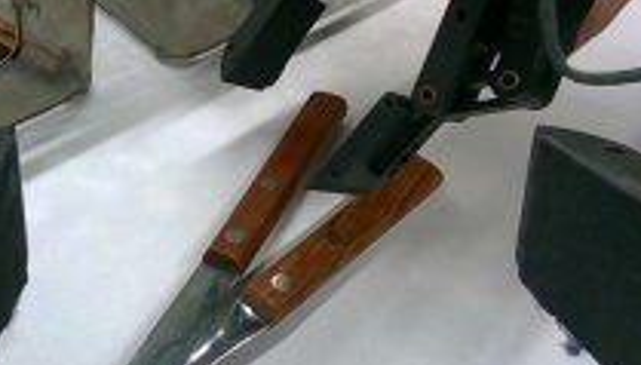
Compare the depth of the spot at pixel 556,249 and the spot at pixel 59,41. Which is farther?
The spot at pixel 59,41.
From this vantage point, how far off is the spot at pixel 440,148?
Approx. 28.2 cm.
Which sits closer to the camera, the spot at pixel 553,243 or the spot at pixel 249,329, in this frame?
The spot at pixel 553,243.
Does the spot at pixel 483,127 appear closer to the camera than the spot at pixel 372,277 in this picture?
No.
